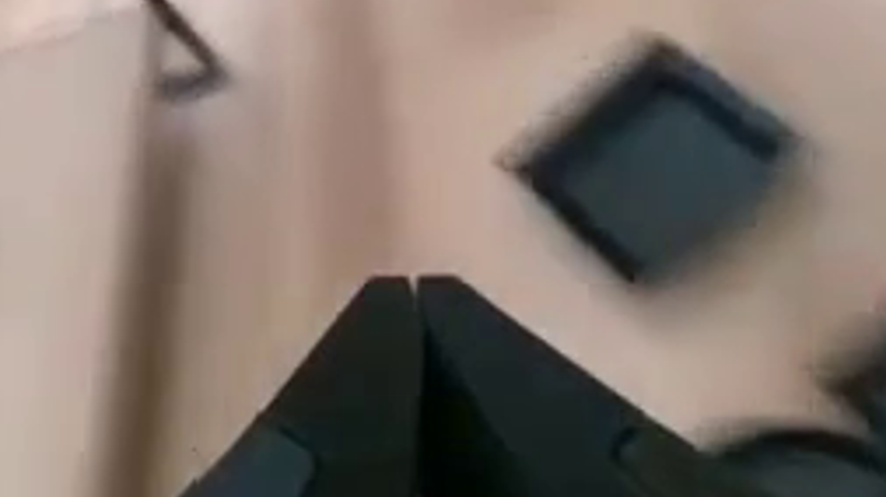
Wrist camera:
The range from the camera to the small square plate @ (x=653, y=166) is thirty-three centimetres.
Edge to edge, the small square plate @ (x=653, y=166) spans six centimetres.
